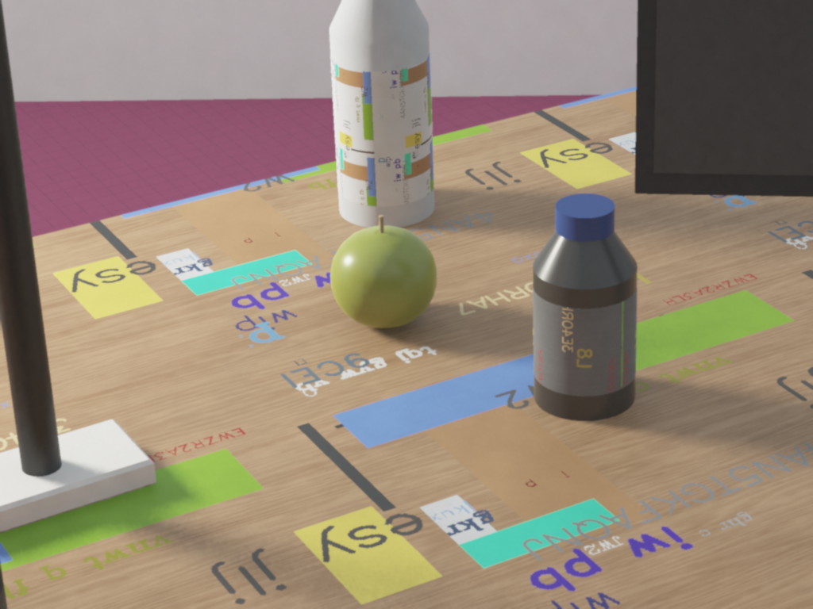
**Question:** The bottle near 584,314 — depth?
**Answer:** roughly 107.0 cm

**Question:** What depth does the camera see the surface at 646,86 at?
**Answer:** roughly 100.6 cm

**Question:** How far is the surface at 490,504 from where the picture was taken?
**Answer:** roughly 103.2 cm

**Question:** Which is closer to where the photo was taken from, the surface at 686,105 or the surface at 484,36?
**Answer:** the surface at 686,105

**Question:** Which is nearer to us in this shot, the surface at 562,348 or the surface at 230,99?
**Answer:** the surface at 562,348

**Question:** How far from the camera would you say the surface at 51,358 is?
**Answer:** roughly 118.0 cm

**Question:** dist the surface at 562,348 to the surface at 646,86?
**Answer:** roughly 15.1 cm

